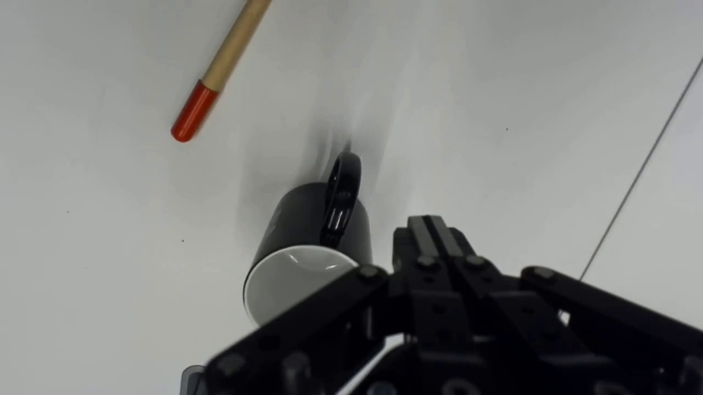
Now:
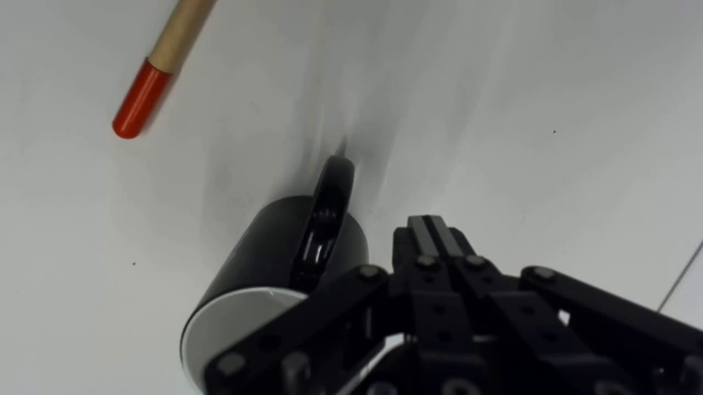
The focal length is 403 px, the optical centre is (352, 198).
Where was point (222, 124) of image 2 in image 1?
[255, 129]
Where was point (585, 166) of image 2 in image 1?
[532, 154]
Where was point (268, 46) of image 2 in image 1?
[291, 70]
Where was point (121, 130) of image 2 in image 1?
[178, 136]
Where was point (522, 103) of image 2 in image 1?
[483, 109]
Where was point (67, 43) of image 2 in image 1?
[135, 69]
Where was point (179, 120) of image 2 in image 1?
[222, 127]
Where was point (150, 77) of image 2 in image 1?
[202, 95]
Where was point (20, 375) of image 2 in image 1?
[85, 337]
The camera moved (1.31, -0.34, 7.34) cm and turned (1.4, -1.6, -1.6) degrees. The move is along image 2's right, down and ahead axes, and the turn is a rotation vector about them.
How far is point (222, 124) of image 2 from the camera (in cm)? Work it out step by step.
Match in image 1: (255, 129)
Lens distortion: small
Corrected for the turn = (255, 129) rotated by (-1.4, 1.6, 1.6) degrees = (269, 137)
Shift in x = 269 − 222 = 47 px
Pixels from centre = 269 − 352 = -83 px
Depth = (focal length × move right − pixels from centre × move ahead) / shift = (403 × 1.31 − (-83) × 7.34) / 47 = (527.93 − (-609.22)) / 47 = 1137.15 / 47 = 24.2 cm
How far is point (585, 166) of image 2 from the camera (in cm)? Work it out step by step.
Match in image 1: (532, 154)
Lens distortion: small
Corrected for the turn = (532, 154) rotated by (-1.4, 1.6, 1.6) degrees = (546, 169)
Shift in x = 546 − 585 = -39 px
Pixels from centre = 546 − 352 = 194 px
Depth = (focal length × move right − pixels from centre × move ahead) / shift = (403 × 1.31 − 194 × 7.34) / (-39) = (527.93 − 1423.96) / (-39) = -896.03 / (-39) = 23.0 cm
